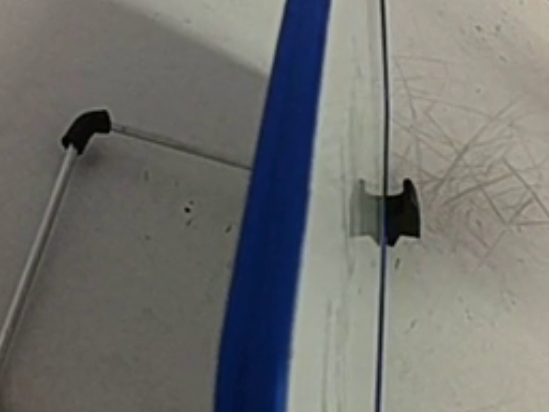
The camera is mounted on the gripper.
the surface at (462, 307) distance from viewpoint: 364 millimeters
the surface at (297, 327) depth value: 70 millimeters
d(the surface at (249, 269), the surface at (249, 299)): 3 millimeters
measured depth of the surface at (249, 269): 68 millimeters
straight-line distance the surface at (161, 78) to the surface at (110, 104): 37 millimeters
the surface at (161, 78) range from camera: 377 millimeters
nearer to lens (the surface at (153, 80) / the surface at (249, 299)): the surface at (249, 299)
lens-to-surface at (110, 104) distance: 352 millimeters
